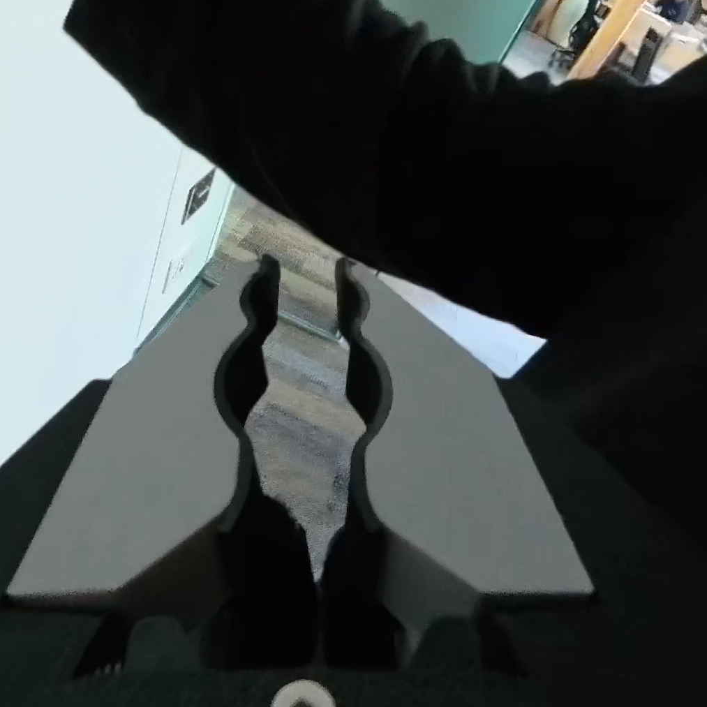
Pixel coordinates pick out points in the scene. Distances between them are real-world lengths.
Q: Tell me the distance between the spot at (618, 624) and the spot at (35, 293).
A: 0.94 m
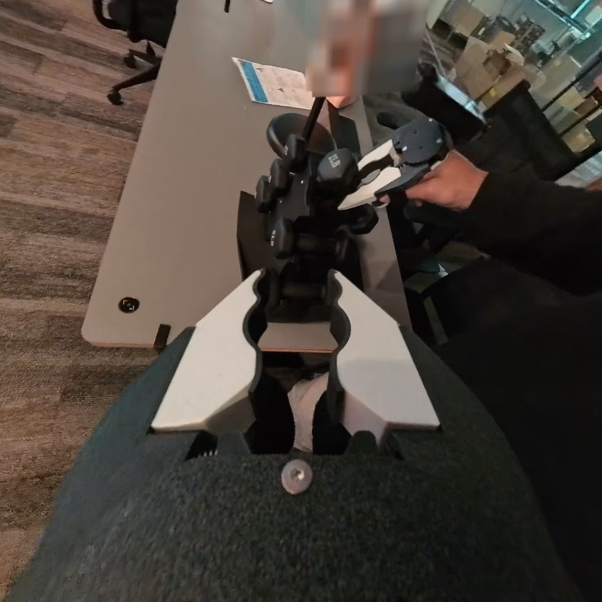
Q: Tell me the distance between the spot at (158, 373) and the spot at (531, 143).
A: 1.42 m
